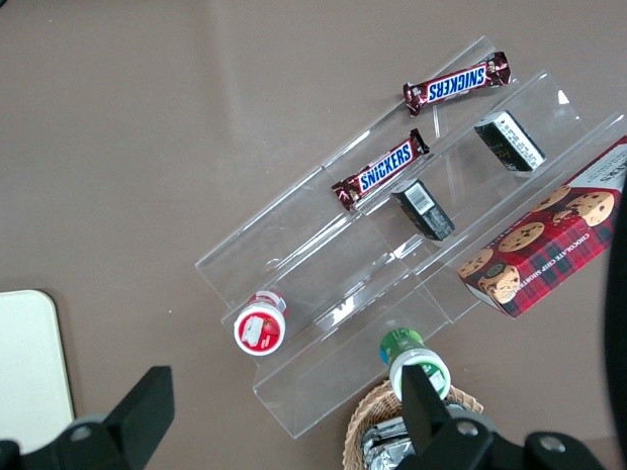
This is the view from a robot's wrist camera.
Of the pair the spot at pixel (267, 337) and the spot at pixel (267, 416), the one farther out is the spot at pixel (267, 416).
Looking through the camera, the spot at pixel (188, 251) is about fifty-nine centimetres away.
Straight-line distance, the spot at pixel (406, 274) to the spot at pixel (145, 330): thirty-nine centimetres.
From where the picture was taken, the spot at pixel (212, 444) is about sixty-three centimetres away.
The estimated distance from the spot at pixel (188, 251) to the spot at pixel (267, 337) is twenty-three centimetres.
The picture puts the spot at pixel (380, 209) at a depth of fifty-nine centimetres.
